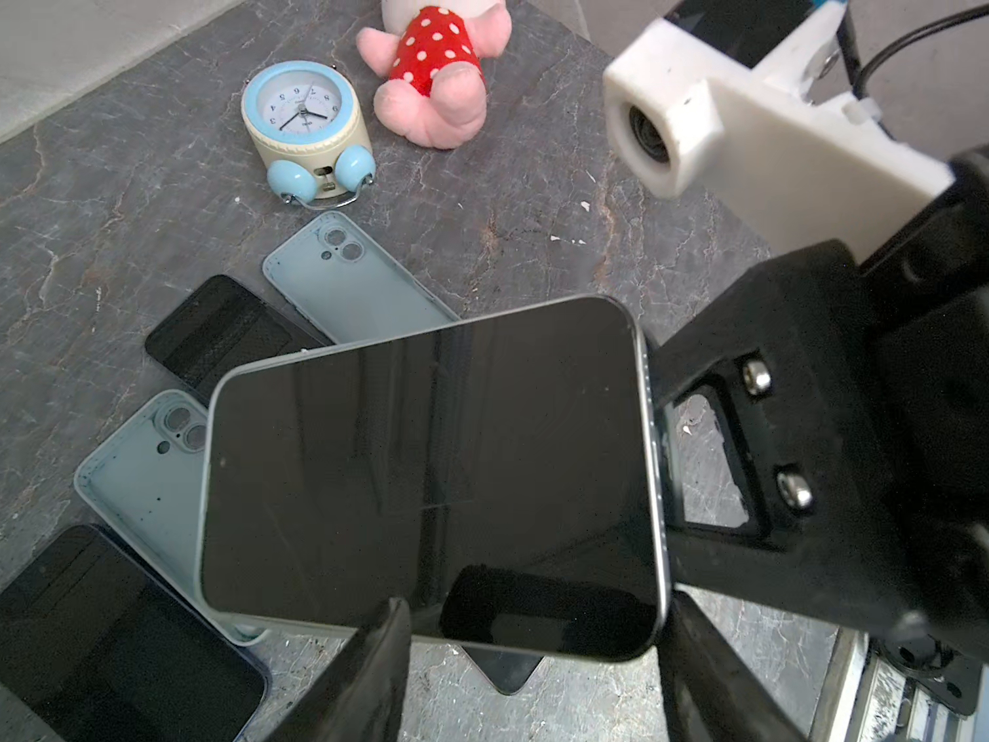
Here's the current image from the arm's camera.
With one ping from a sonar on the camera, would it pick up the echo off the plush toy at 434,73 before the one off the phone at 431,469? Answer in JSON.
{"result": "no"}

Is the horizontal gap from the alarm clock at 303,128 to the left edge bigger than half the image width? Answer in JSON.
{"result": "no"}

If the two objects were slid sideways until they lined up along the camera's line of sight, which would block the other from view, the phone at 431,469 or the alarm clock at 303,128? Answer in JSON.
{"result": "the phone"}

